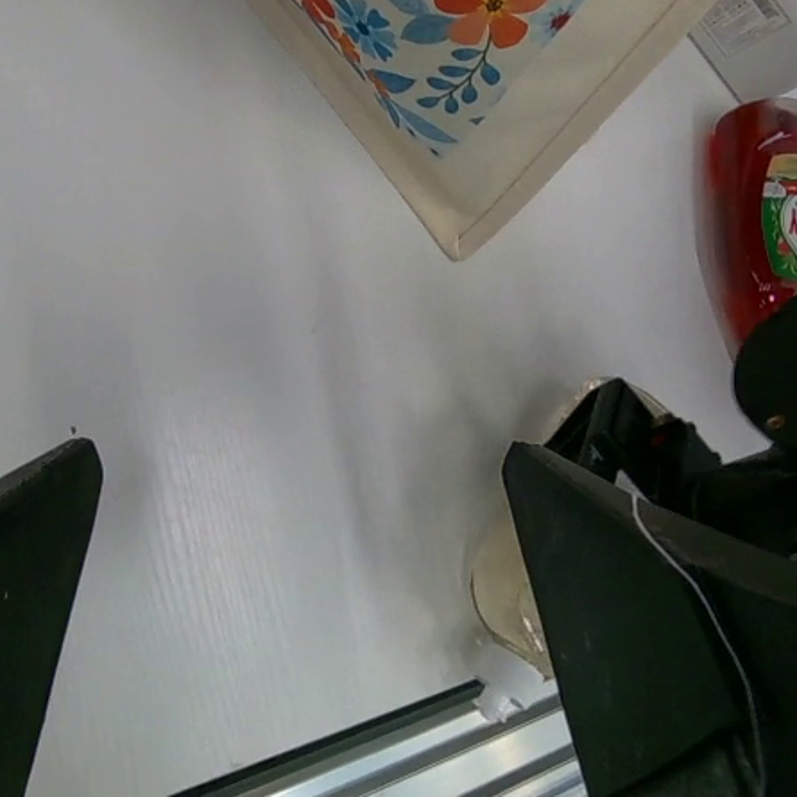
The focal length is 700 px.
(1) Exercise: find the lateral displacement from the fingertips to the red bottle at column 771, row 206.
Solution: 11.7 in to the right
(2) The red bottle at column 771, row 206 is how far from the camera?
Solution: 17.7 in
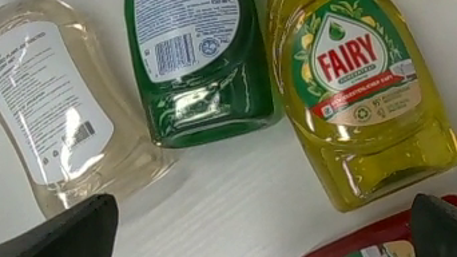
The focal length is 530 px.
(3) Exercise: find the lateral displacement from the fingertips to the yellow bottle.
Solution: 2.3 in to the right
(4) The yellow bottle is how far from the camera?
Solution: 12.4 in
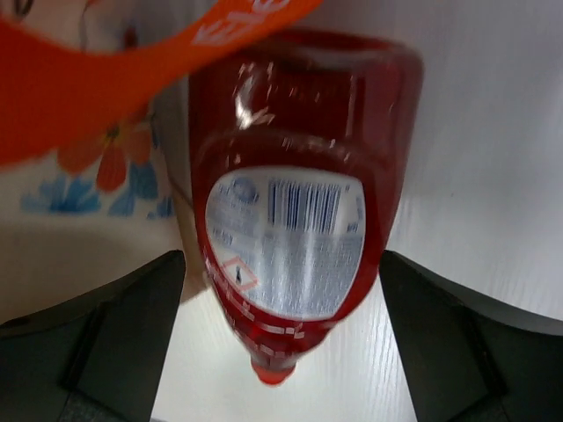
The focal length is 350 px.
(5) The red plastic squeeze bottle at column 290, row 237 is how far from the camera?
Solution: 5.6 in
